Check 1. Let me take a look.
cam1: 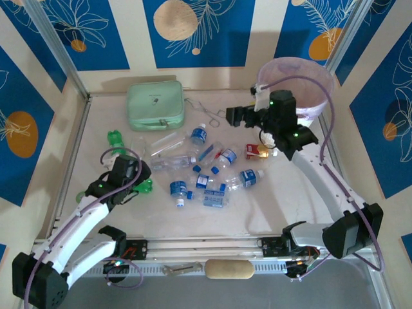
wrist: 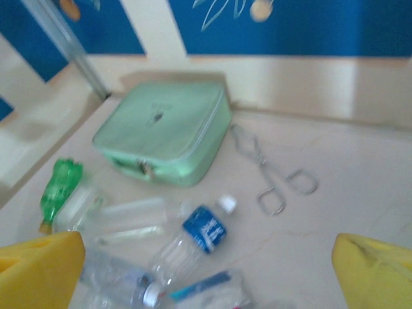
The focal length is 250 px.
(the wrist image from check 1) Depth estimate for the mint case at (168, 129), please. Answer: 49.6 cm.
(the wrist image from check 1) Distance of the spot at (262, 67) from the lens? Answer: 51.0 cm.
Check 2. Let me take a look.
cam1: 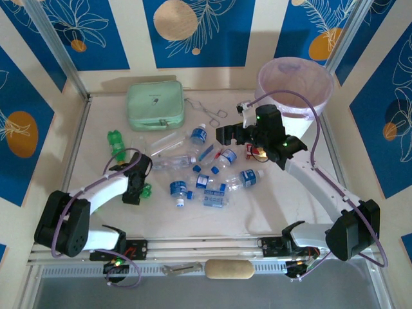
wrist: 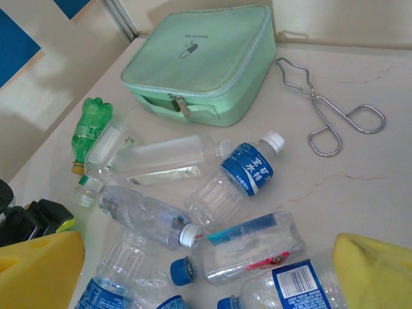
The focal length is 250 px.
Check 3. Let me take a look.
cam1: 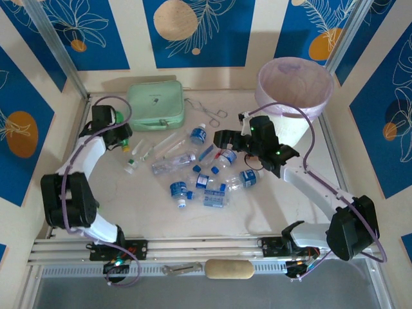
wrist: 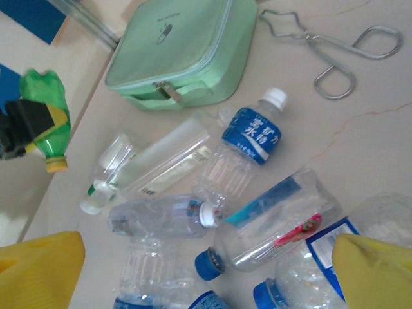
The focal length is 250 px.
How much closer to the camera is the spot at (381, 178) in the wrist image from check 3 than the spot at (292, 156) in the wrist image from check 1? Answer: 22.9 cm.
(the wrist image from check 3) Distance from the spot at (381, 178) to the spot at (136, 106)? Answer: 42.0 cm.
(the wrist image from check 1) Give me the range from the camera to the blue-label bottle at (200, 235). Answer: 36.8 cm.
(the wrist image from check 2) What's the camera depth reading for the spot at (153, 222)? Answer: 34.5 cm.
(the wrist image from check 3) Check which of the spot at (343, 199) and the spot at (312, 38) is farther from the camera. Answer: The spot at (312, 38).
